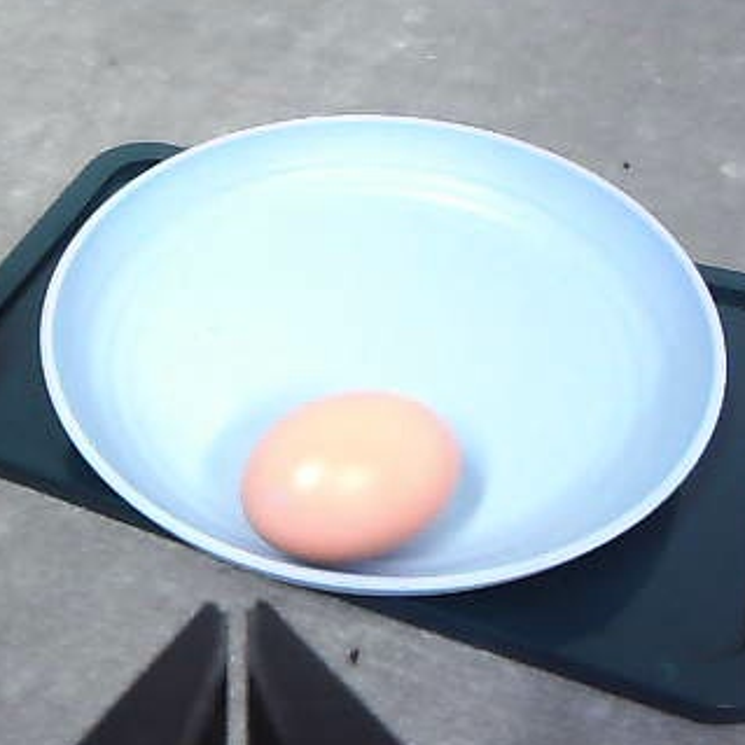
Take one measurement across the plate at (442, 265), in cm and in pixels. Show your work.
Actual size: about 19.3 cm
Edges: (40, 354), (725, 354)
Size in pixels = 725 - 40 = 685 px
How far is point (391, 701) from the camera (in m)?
0.265
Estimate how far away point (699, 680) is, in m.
0.257
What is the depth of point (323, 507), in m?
0.260
